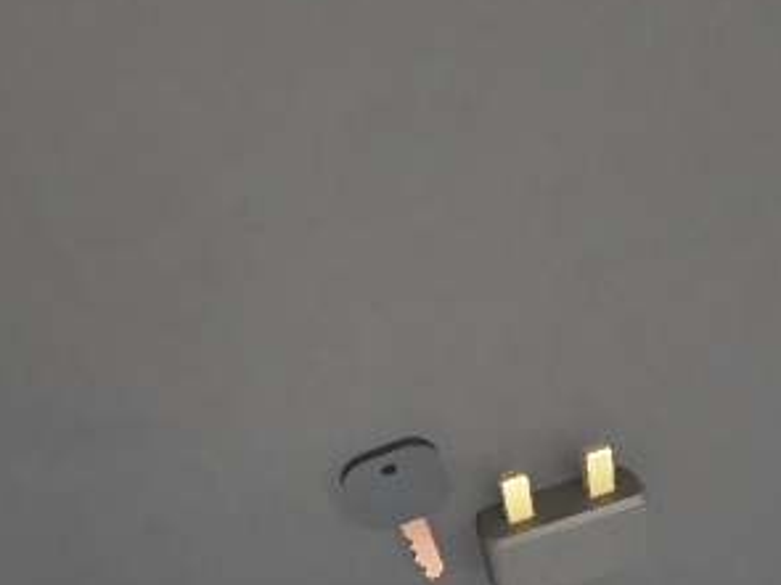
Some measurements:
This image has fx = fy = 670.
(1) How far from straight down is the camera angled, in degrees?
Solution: 31°.
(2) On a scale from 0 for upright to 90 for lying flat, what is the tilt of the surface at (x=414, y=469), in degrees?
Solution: 90°.
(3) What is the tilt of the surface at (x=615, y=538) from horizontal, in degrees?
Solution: 0°.
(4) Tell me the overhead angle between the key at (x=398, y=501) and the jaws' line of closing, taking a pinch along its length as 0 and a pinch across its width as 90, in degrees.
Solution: 71°.
